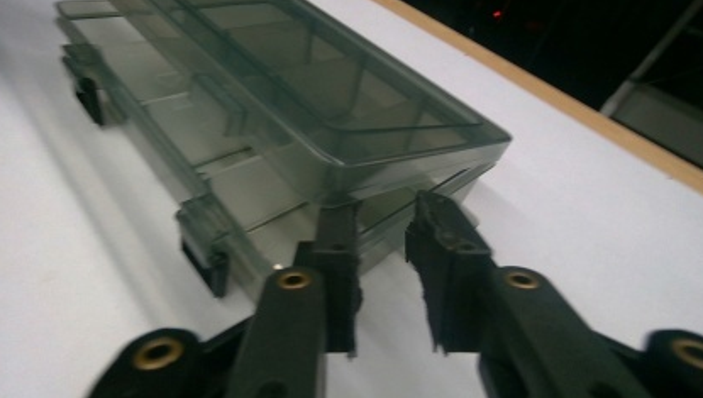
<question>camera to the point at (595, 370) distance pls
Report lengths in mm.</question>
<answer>50</answer>
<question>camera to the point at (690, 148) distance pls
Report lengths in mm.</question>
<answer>1294</answer>
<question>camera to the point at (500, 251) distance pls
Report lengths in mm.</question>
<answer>188</answer>
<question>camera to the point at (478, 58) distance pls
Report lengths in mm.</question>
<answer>418</answer>
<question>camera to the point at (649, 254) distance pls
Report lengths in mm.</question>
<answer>212</answer>
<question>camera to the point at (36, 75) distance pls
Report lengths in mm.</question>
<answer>206</answer>
